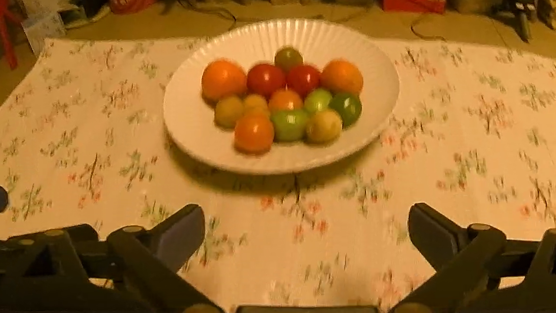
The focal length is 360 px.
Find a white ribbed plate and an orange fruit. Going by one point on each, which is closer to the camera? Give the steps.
White ribbed plate: pixel (321, 42), depth ≈ 36.8 cm
Orange fruit: pixel (340, 77), depth ≈ 29.5 cm
Compare the depths: 29.5 < 36.8
Closer to the camera: orange fruit
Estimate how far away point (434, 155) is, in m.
0.28
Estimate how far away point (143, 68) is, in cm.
40.6
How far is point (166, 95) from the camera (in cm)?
30.4
